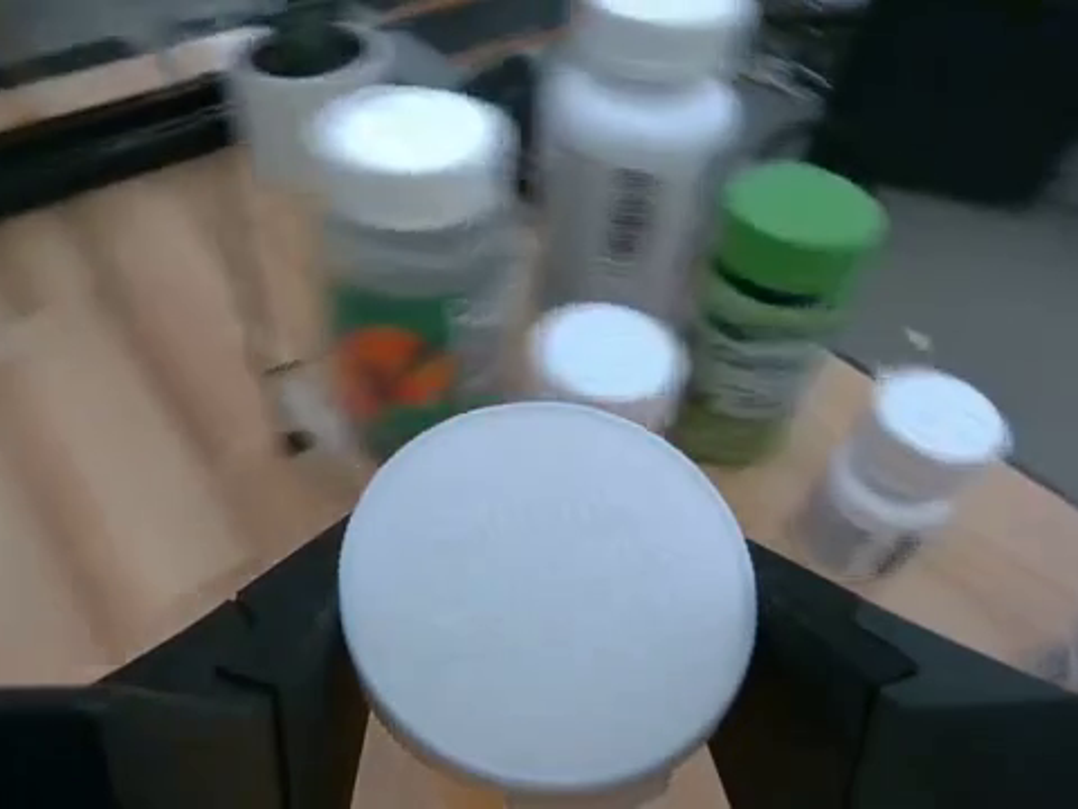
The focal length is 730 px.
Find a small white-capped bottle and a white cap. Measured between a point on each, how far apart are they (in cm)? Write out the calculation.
Small white-capped bottle: at (928, 439), depth ≈ 19.3 cm
White cap: at (414, 144), depth ≈ 19.2 cm
Gap across the image ≈ 15.8 cm
Depth gap = 19.3 - 19.2 = 0.1 cm
Distance = √(gap across the image² + depth gap²) = √(15.8² + 0.1²) = 15.8 cm
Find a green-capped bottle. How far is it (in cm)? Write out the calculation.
Location: (805, 223)
Edges: (702, 283), (818, 343)
Size in pixels = √((818 - 702)² + (343 - 283)²) = 131 px
Physical size ≈ 4.0 cm
Depth = focal length × physical size / size in pixels = 730 × 4.0 / 131 = 22.3 cm
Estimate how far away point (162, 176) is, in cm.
48.9
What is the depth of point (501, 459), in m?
0.09
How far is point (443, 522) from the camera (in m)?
0.08
